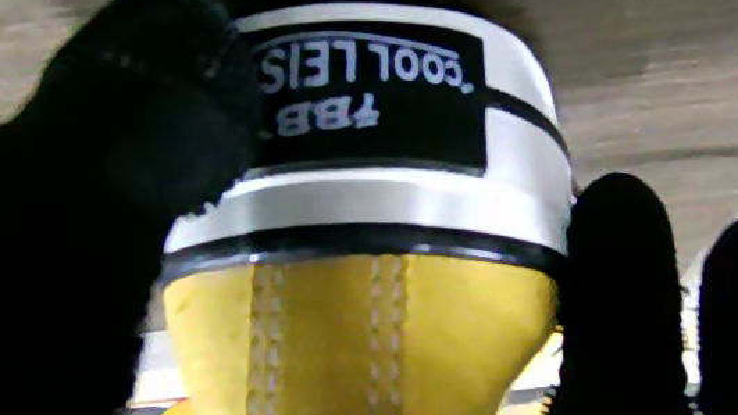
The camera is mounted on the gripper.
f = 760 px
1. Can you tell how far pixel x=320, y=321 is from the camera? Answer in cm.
9.5 centimeters
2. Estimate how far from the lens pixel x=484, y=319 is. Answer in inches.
3.9 inches
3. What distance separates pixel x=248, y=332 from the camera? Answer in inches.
3.9 inches
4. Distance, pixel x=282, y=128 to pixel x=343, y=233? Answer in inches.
0.6 inches
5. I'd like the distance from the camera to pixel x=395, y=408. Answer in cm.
9.5 centimeters
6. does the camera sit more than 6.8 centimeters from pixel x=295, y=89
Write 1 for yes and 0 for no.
1
